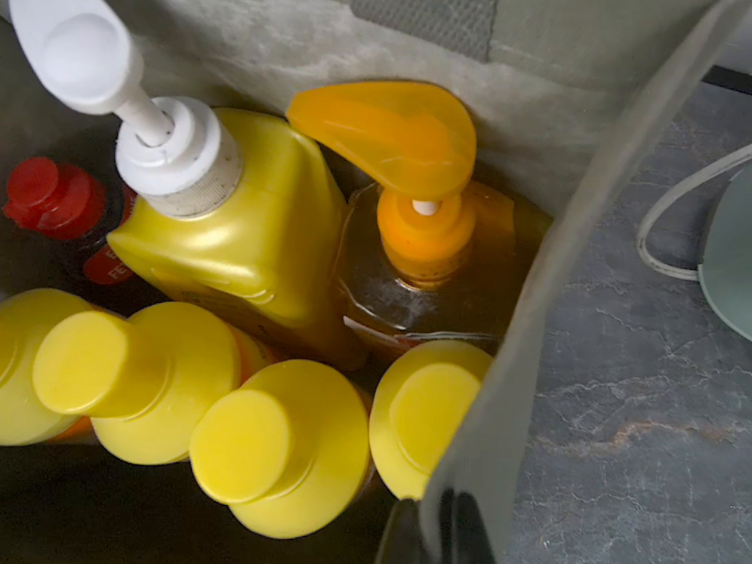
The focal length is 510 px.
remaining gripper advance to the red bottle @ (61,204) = 12.3 centimeters.
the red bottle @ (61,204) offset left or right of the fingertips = 15.1 centimeters left.
